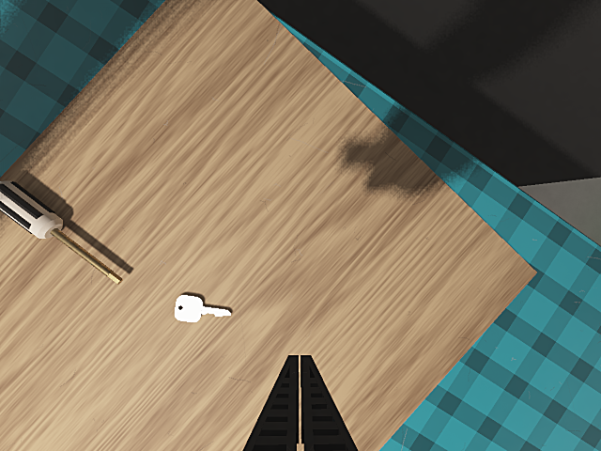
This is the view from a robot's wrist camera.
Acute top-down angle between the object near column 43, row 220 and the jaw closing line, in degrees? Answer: 40
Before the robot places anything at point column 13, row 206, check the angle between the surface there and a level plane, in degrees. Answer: 7
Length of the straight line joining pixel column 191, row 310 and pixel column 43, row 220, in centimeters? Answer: 12.9
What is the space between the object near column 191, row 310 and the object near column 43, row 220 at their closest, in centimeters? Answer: 4.4
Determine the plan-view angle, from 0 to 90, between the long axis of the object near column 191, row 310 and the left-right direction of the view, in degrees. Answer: 9
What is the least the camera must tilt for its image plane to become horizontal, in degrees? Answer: 4
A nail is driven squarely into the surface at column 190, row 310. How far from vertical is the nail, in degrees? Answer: 0
